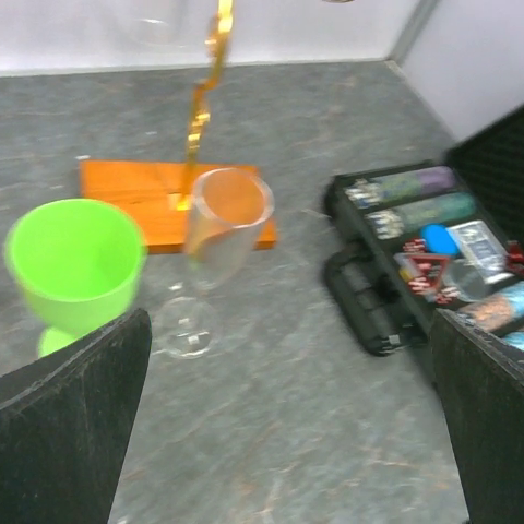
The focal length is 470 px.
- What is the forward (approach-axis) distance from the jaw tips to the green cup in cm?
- About 15.9 centimetres along the axis.
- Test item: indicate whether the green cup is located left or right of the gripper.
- Pretty sure it's left.
